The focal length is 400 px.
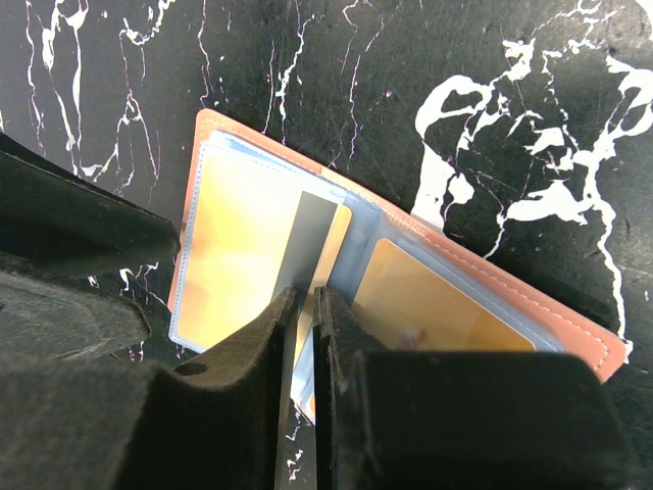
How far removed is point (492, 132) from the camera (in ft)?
0.356

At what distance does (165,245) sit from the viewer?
16.1cm

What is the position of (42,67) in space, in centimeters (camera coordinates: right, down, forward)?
(-15.7, -9.9, 21.8)

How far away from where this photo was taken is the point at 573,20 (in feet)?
0.303

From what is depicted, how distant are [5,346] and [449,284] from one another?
0.121 metres

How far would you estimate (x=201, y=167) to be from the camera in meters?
0.150

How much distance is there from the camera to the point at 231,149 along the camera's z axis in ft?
0.468

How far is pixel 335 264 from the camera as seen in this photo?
138 mm

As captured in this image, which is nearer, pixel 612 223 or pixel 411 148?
pixel 612 223

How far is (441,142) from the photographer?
0.382ft

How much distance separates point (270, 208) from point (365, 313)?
4.9cm

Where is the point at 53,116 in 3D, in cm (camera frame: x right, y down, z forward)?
(-15.6, -7.5, 22.7)

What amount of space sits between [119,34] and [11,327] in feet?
0.452

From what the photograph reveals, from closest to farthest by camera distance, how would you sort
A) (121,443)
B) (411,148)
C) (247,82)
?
(121,443), (411,148), (247,82)

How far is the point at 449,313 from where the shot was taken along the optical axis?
0.118 m

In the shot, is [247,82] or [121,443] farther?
[247,82]

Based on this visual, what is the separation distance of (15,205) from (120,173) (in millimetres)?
67

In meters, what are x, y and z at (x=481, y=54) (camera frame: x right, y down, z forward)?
(0.040, -0.051, 0.105)

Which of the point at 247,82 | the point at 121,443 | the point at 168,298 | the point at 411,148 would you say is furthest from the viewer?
the point at 168,298

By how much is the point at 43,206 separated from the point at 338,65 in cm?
11.7

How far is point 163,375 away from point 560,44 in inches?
4.34

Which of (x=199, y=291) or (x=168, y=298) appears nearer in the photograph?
(x=199, y=291)

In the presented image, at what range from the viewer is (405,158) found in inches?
4.87
